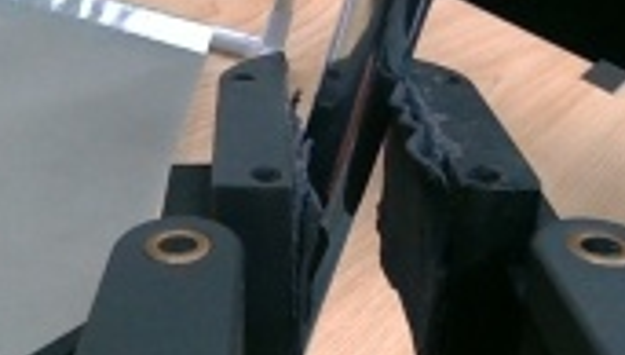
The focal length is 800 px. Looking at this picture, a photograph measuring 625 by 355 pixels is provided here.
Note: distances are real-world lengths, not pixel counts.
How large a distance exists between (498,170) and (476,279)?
1.1cm

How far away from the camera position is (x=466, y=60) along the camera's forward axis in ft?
1.500

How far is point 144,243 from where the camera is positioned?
7.3 centimetres

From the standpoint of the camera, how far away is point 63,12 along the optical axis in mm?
361

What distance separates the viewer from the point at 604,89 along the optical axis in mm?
480

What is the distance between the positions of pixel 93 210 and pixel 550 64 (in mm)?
332

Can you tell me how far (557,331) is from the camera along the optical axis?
71 millimetres

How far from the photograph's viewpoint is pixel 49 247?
0.236 m

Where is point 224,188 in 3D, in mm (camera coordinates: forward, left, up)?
(79, 9, -1)

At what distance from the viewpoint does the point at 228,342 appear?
62 millimetres

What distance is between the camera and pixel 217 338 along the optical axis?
0.204 ft

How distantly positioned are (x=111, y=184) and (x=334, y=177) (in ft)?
0.592

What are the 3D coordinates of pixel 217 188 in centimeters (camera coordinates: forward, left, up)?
(7.9, 1.0, -0.1)

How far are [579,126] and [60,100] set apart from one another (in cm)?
26.8

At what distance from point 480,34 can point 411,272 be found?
43.1 centimetres

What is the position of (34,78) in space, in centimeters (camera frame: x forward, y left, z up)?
(30.7, 11.1, 3.9)

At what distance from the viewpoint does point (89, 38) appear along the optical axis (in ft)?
1.145

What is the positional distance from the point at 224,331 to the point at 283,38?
0.347 meters
